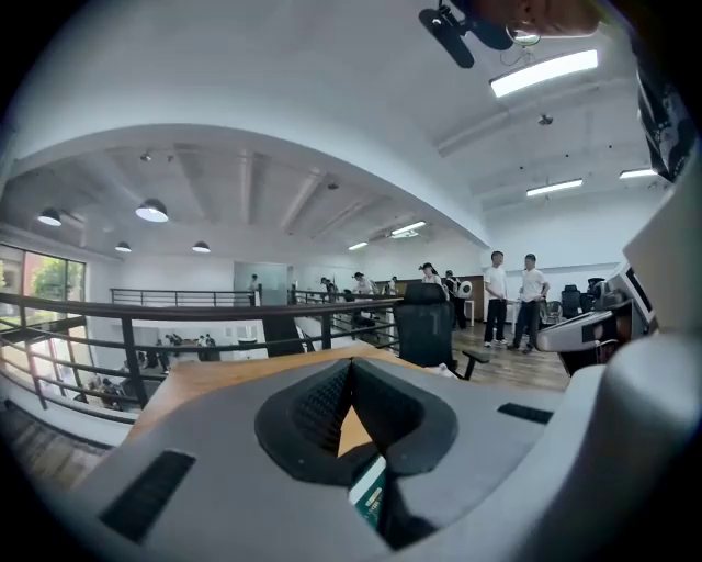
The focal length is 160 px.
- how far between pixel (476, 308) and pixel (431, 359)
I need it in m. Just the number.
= 4.187
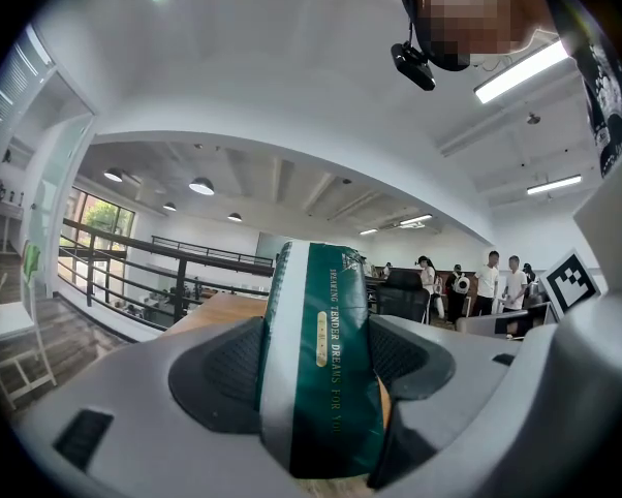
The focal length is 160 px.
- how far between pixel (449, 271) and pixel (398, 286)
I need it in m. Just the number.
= 4.245
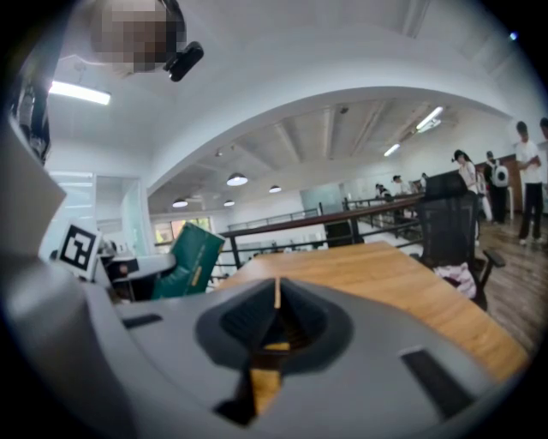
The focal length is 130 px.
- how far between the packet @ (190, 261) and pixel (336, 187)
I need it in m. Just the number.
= 6.879
